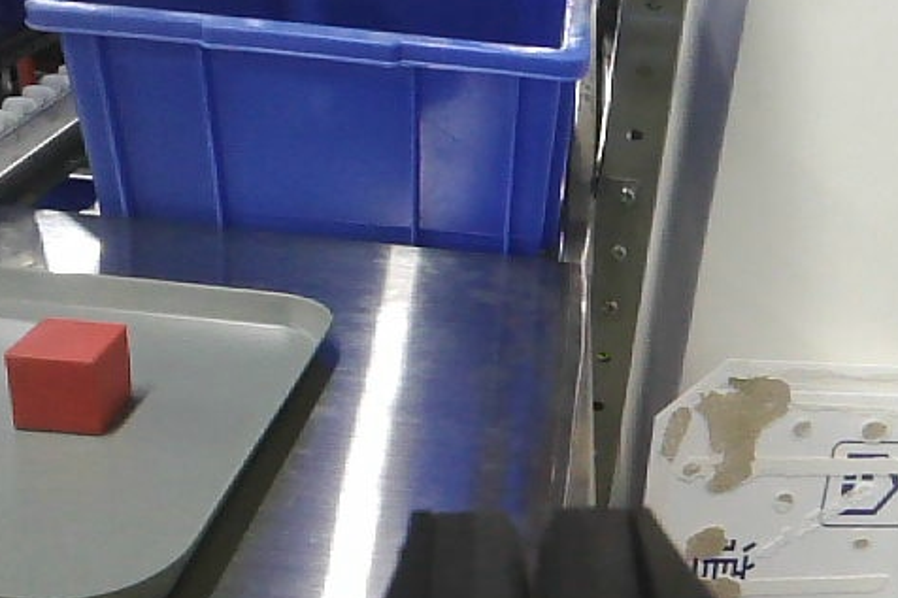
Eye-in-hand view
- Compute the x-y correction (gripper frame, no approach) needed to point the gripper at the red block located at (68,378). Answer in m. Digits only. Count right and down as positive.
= [-0.179, 0.080]
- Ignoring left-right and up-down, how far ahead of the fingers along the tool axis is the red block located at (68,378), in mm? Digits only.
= 231
